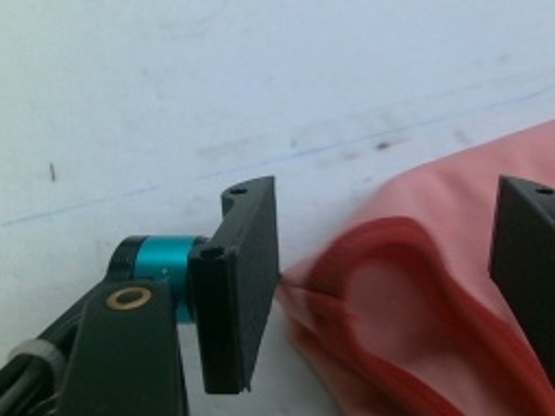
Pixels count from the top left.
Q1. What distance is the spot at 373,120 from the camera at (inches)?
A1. 6.3

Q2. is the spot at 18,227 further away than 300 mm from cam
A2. nope

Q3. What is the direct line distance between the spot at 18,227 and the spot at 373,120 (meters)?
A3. 0.107

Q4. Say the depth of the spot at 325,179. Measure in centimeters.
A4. 14.3

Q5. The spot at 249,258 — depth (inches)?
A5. 3.2

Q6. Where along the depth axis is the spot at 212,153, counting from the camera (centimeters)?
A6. 14.2

